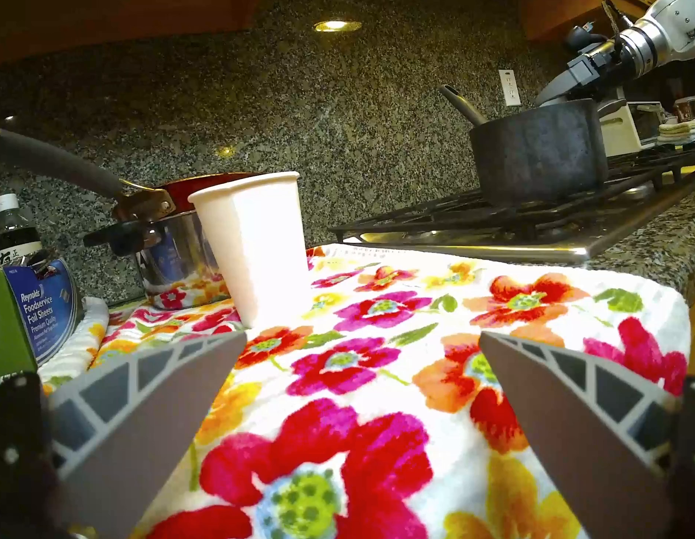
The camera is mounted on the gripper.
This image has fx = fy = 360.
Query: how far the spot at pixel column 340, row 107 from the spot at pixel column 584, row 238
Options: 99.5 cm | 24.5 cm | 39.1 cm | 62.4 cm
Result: 62.4 cm
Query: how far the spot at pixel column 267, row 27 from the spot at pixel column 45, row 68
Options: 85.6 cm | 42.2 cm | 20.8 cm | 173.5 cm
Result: 42.2 cm
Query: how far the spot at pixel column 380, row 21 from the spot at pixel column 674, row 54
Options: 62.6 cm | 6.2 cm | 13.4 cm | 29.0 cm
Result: 62.6 cm
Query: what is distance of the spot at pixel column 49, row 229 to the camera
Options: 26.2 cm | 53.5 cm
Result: 53.5 cm
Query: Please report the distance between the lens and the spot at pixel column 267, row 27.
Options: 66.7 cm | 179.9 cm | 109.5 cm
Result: 66.7 cm
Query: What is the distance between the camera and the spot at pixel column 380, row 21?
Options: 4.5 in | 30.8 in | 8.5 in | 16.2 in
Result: 30.8 in
